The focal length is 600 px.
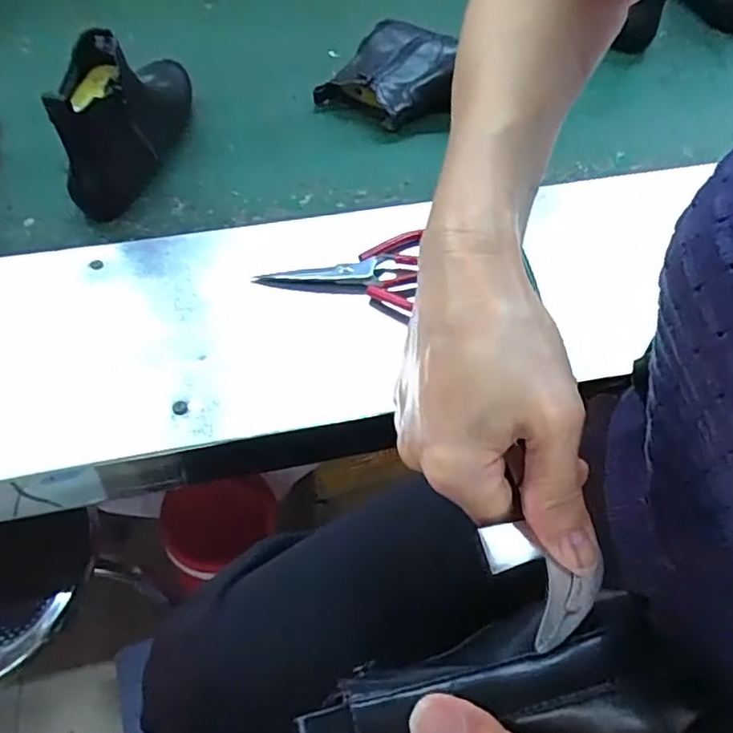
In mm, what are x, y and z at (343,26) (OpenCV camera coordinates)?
(-43, -642, 1139)

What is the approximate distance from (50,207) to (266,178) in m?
0.226

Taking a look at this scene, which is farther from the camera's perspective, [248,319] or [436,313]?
[248,319]

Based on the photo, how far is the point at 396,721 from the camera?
0.673ft

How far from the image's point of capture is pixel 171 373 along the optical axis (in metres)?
0.479

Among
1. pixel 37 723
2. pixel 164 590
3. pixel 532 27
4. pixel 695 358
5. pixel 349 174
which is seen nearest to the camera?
pixel 695 358

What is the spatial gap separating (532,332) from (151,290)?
1.316 ft

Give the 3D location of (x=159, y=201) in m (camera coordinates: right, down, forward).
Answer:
(-0.214, -0.171, 0.623)

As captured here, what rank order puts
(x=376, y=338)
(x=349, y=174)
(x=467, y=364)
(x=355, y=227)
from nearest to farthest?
(x=467, y=364)
(x=376, y=338)
(x=355, y=227)
(x=349, y=174)

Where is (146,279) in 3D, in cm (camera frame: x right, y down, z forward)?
(-19.5, -7.7, 53.4)

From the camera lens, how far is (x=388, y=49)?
0.725 meters

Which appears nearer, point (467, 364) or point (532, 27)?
point (467, 364)

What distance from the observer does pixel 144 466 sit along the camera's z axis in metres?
0.439

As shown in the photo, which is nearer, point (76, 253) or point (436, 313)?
point (436, 313)

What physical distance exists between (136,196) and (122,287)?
13.2 centimetres

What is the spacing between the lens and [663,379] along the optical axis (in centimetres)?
21.7

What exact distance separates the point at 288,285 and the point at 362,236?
85 millimetres

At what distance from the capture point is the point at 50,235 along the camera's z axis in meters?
0.609

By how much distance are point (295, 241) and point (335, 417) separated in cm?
19.0

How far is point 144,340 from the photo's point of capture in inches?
19.64

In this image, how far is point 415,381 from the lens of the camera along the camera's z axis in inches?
9.45

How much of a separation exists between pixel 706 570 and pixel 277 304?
1.224 feet

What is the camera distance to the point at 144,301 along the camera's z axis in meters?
0.520
